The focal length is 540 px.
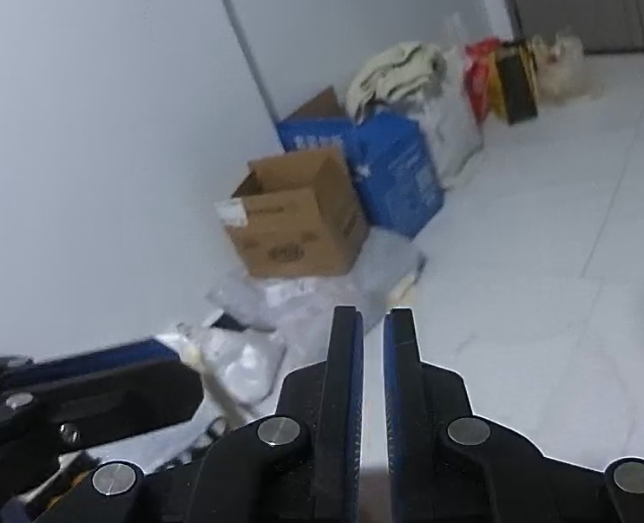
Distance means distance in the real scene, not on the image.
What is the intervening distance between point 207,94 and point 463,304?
2.430 feet

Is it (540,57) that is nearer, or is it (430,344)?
(430,344)

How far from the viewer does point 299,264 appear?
1.153m

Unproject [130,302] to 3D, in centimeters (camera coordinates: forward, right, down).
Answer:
(109.0, -40.7, 9.5)

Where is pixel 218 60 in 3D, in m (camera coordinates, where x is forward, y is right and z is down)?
(1.172, -0.250, -0.463)

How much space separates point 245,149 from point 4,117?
58.9cm

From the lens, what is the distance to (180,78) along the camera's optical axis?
3.636ft

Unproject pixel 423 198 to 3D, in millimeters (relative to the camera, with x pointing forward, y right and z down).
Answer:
(1369, 263, -163)

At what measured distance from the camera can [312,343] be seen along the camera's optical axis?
41.68 inches

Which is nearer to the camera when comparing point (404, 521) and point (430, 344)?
point (404, 521)

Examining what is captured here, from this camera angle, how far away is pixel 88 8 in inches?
36.21

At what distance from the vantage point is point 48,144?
915mm

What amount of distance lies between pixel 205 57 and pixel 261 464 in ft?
3.963

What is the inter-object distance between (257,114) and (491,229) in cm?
65.2

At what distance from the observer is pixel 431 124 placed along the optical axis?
1.362 m

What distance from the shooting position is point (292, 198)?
105.5cm

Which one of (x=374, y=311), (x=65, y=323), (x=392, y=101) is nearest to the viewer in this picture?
(x=65, y=323)

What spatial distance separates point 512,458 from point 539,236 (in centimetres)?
122.0

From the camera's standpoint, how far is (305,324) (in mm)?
1071

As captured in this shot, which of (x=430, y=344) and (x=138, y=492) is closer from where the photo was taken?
(x=138, y=492)

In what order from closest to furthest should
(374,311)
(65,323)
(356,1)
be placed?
(65,323)
(374,311)
(356,1)

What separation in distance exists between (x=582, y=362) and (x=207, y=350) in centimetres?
74.6

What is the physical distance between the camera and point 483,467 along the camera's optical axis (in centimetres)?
7.2
